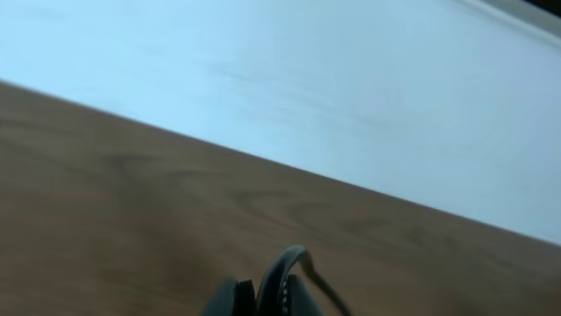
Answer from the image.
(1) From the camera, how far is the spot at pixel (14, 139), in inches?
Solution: 19.5in
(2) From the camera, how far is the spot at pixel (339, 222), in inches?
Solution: 25.2in
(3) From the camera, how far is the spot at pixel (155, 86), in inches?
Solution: 22.4in
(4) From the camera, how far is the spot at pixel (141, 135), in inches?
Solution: 23.4in
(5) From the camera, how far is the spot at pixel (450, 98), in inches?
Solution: 23.5in
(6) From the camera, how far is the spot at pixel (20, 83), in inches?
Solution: 22.0in
